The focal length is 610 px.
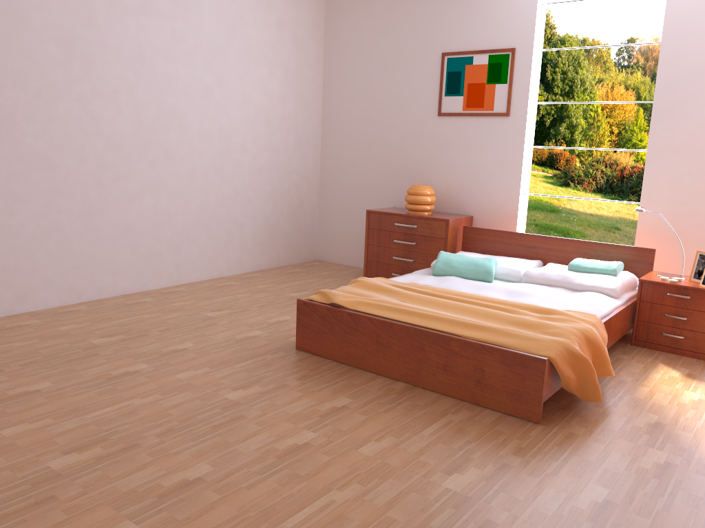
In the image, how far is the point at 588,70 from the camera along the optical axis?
635cm

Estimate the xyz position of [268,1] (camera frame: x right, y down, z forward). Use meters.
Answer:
(-0.72, -2.25, 5.23)

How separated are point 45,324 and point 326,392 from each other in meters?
1.97

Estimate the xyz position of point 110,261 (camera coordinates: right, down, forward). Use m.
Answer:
(-1.74, -0.02, 4.40)

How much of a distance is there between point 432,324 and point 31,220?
2.68 meters

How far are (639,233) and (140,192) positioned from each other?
3.64m

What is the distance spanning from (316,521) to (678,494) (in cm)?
127

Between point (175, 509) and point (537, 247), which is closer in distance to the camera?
point (175, 509)

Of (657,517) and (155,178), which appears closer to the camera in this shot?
(657,517)

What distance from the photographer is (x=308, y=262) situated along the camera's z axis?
6062 millimetres

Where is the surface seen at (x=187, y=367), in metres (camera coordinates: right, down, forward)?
(-0.84, 0.53, 3.13)

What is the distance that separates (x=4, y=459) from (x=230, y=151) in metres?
3.39

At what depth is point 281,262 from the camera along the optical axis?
19.1ft

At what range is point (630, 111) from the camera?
6.20 m

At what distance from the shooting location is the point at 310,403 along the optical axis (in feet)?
9.02

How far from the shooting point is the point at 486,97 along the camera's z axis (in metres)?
4.93

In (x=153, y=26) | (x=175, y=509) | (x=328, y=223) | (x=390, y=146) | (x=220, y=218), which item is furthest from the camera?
(x=328, y=223)

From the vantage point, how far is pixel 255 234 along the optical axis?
5507mm

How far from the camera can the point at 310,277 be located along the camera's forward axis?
5.40 metres

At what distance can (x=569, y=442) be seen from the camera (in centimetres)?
249

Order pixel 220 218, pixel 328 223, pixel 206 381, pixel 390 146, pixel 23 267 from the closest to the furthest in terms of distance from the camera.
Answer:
pixel 206 381 → pixel 23 267 → pixel 220 218 → pixel 390 146 → pixel 328 223

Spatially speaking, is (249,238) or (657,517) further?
(249,238)

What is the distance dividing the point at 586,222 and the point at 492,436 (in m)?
4.65
